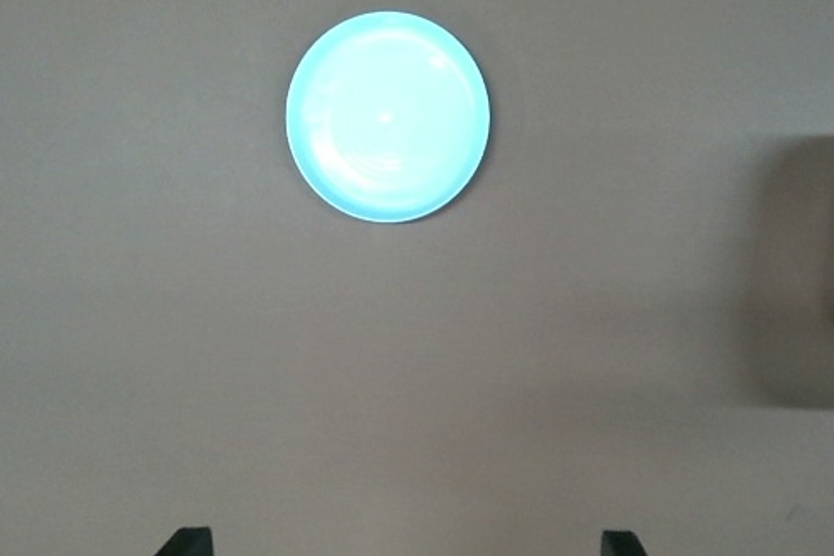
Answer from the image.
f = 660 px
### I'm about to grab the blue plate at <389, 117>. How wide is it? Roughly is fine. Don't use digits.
nineteen centimetres

